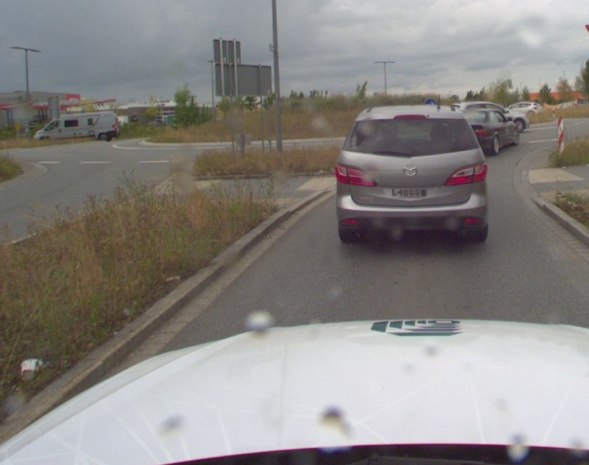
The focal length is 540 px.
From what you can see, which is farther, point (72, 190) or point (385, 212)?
point (72, 190)

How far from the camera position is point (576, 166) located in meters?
11.3

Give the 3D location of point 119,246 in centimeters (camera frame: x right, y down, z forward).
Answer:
(-139, 7, 504)

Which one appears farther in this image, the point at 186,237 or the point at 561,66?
the point at 561,66

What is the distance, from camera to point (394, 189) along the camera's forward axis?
19.1 ft

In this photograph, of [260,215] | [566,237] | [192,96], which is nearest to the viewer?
[566,237]

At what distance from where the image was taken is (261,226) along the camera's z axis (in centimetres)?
733

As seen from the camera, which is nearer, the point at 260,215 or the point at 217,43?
the point at 260,215

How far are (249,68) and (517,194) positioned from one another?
362 inches

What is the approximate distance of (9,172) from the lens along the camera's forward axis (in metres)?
18.4

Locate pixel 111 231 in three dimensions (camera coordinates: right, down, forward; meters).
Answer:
(-1.57, -0.05, 5.41)

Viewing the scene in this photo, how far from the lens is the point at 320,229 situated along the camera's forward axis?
7200 millimetres

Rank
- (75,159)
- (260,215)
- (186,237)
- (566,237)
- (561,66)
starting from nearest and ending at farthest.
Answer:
(186,237) < (566,237) < (260,215) < (561,66) < (75,159)

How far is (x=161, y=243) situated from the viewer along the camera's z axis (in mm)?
5630

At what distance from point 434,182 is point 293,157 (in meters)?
8.20

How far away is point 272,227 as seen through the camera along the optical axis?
7508 millimetres

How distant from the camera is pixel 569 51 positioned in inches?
519

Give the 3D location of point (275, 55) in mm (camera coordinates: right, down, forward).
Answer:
(-487, -4566, 14156)

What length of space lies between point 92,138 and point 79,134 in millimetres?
2569

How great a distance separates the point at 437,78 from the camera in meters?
24.7

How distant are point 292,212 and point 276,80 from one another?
678cm

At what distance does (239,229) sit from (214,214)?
0.34 metres

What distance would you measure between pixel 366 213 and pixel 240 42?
36.1 feet
